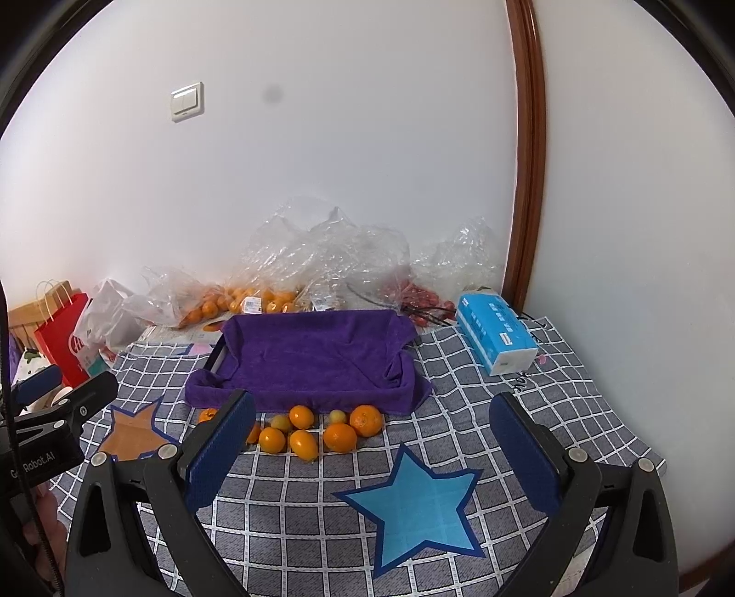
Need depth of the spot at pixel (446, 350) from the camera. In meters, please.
0.475
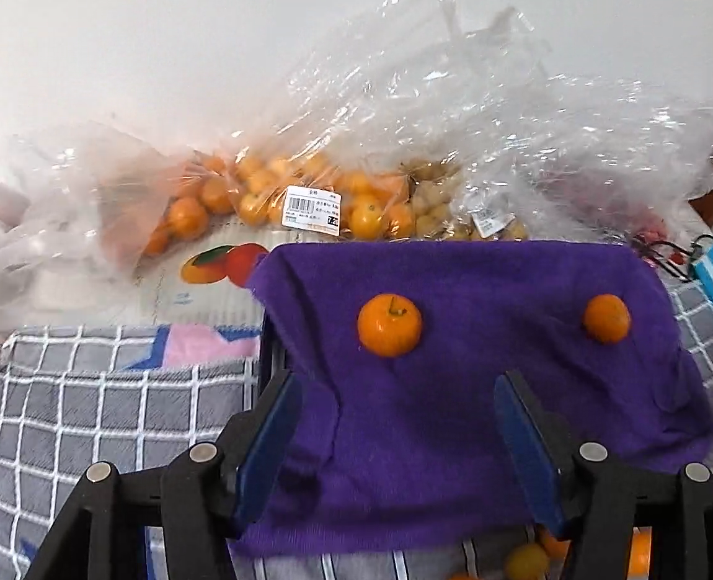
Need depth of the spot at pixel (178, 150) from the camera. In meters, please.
0.366
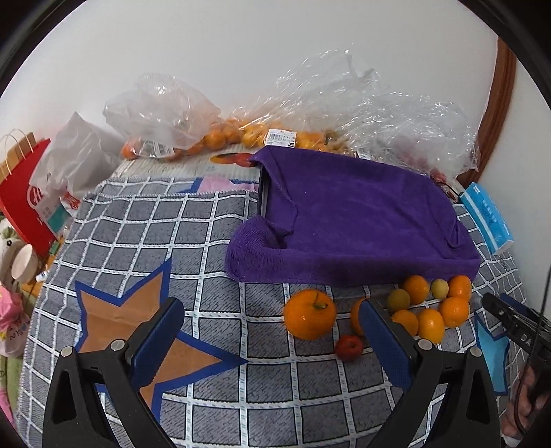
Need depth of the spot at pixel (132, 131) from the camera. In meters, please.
0.213
